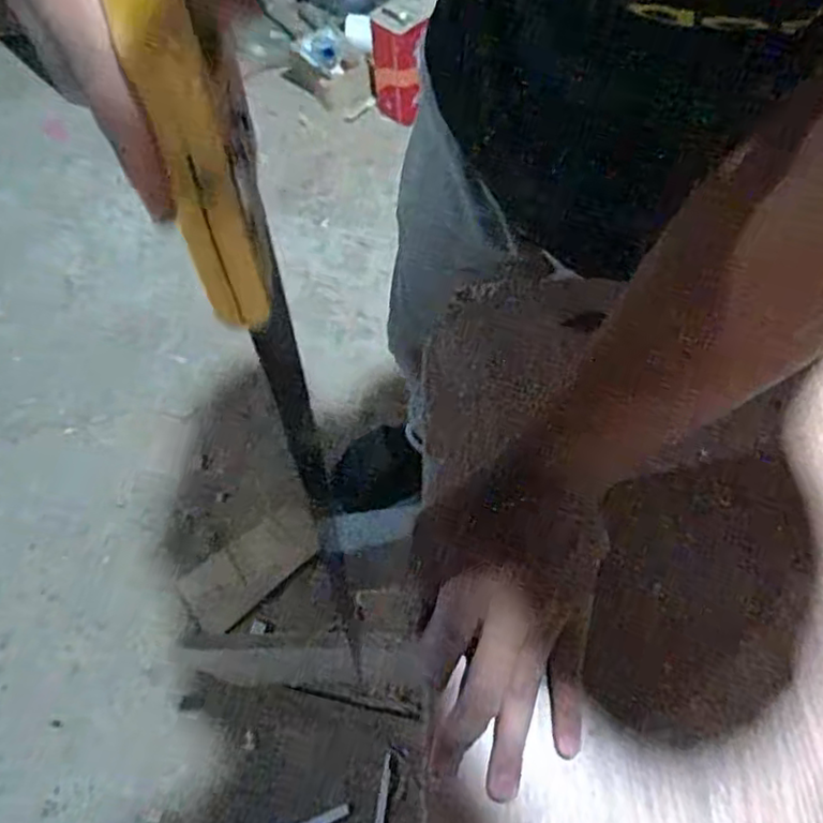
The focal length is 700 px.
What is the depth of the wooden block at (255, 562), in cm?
118.6
